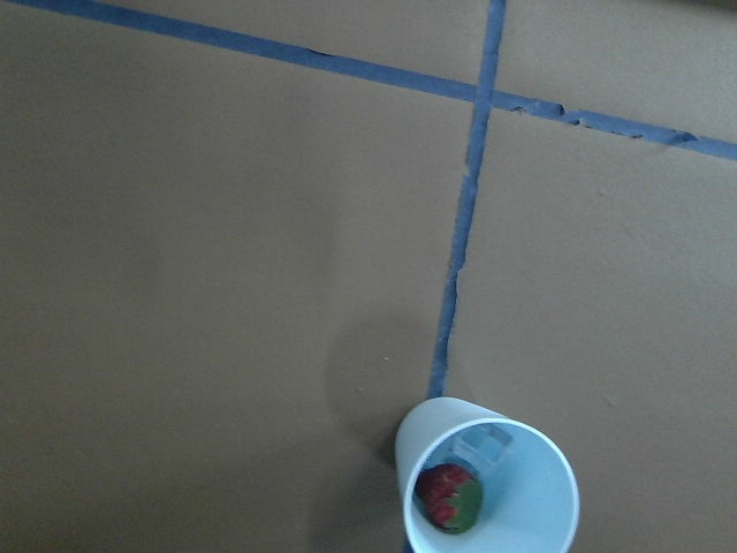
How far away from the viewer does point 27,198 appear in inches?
11.34

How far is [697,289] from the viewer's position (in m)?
0.328

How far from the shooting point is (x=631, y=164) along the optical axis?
32.2cm

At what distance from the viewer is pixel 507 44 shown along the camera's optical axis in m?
0.312

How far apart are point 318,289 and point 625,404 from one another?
19.8 cm

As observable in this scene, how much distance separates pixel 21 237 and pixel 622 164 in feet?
1.130

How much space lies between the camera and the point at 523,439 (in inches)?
10.26

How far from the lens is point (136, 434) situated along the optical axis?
296mm

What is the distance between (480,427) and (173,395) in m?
0.171

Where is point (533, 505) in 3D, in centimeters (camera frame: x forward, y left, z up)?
(25.9, -8.0, -10.9)

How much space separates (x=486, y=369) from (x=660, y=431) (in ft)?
0.384

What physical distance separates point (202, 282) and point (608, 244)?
23.9cm

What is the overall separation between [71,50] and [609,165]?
1.021ft

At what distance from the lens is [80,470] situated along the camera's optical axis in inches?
11.55

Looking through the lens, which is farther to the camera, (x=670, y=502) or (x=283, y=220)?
(x=670, y=502)

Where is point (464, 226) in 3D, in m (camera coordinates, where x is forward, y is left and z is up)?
(0.312, -0.056, 0.031)

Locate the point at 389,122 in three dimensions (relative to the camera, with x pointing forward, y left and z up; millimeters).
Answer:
(306, -12, 90)

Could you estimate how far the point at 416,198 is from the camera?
309 millimetres

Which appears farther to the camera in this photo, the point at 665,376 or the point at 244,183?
the point at 665,376

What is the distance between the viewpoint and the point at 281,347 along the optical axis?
0.303 m

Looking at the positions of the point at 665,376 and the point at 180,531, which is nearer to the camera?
the point at 180,531
